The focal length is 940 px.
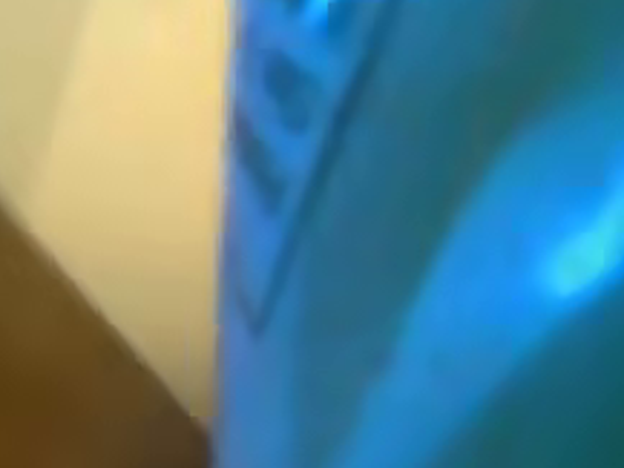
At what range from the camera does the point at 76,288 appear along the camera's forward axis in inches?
18.88

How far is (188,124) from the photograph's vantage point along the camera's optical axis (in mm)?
335

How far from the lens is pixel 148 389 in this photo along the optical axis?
60.6cm

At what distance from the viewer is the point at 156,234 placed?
1.367 feet

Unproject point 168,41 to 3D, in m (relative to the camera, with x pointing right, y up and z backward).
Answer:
(-0.045, 0.060, -0.291)

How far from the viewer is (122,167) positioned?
365 mm

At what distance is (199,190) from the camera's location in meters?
0.379

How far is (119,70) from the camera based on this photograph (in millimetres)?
304

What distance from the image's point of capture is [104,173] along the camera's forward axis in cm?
36.8

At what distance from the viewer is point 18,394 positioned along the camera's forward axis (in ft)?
1.347
